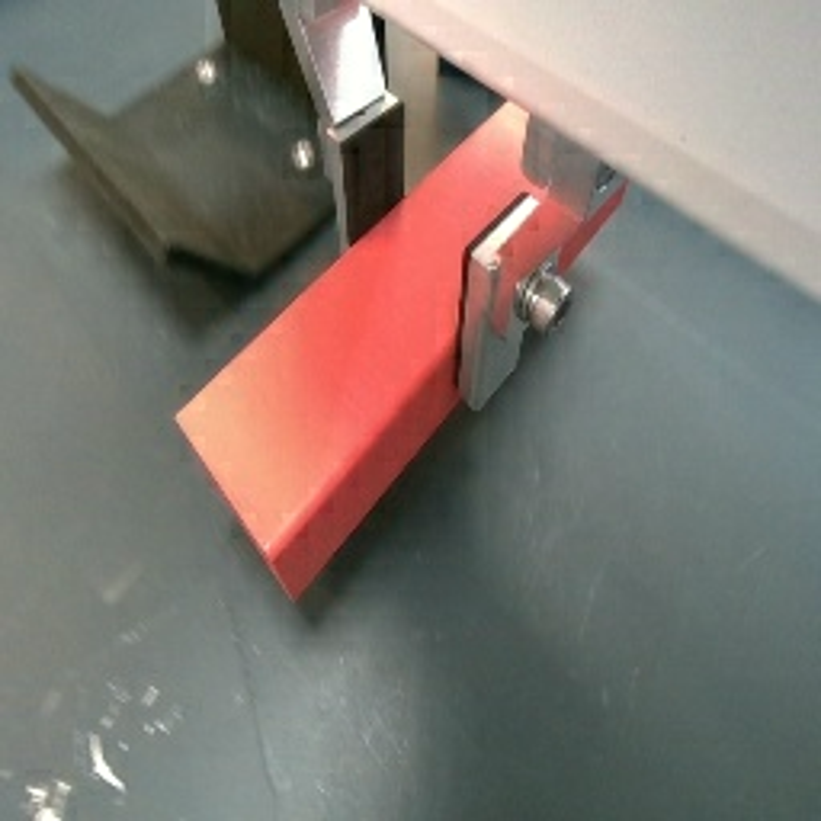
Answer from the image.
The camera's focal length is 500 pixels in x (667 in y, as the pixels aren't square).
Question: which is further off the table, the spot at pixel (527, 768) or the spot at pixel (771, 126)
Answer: spot at pixel (771, 126)

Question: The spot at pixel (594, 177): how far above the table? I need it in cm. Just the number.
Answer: 8.1

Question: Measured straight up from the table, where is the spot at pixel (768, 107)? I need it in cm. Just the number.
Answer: 11.4

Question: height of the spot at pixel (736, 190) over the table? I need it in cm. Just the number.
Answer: 10.7

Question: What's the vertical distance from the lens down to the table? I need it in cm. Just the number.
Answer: 14.7

